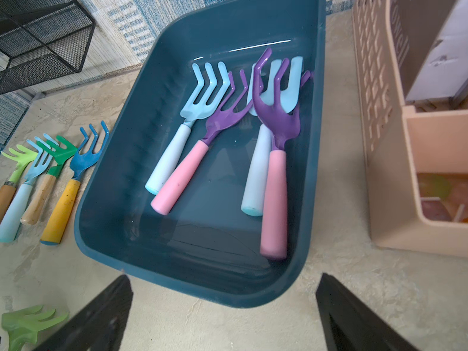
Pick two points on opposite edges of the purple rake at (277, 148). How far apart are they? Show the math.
Physical span ≈ 19.2 cm
Edges: (274, 80), (284, 259)
Span in the image = sqrt((284 - 274)^2 + (259 - 80)^2) = 179 px
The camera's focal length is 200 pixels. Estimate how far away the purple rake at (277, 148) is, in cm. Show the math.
Depth = focal length * physical span / span in the image = 200 * 19.2 / 179 = 21.5 cm
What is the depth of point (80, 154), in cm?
40.5
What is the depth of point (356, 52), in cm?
26.8
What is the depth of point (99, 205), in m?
0.24
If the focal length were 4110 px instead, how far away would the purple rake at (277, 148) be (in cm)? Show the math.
Depth = focal length * physical span / span in the image = 4110 * 19.2 / 179 = 440.8 cm
